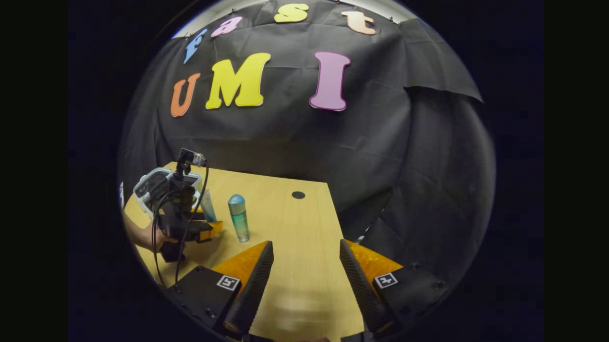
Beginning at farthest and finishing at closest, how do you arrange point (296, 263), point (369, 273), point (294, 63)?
point (294, 63)
point (296, 263)
point (369, 273)

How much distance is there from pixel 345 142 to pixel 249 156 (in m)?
0.469

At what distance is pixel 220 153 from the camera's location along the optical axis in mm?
773

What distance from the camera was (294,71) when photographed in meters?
0.589

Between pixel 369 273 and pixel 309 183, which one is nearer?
pixel 369 273

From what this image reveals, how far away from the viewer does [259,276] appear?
0.084 meters

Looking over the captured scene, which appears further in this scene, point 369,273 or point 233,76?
point 233,76

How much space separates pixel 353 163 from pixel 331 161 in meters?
0.112

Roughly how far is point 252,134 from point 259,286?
29.00 inches

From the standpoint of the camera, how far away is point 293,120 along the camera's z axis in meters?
0.691

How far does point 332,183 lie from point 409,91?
2.307ft

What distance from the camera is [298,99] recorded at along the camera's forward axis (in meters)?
0.648

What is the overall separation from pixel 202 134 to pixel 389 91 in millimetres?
969

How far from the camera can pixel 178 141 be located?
2.291 ft

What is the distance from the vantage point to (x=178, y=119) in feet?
2.133

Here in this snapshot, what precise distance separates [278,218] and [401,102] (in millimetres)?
815

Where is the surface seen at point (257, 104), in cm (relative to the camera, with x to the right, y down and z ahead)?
(-21.0, -34.8, 66.1)

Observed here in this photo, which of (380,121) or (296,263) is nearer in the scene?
(296,263)

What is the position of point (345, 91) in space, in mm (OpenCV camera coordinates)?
(178, -401, 628)

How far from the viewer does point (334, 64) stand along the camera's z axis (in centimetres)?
56.7

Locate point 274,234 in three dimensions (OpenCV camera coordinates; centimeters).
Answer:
(-9.2, 21.5, 45.2)

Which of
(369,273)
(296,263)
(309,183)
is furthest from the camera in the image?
(309,183)

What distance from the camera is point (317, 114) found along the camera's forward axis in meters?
0.676
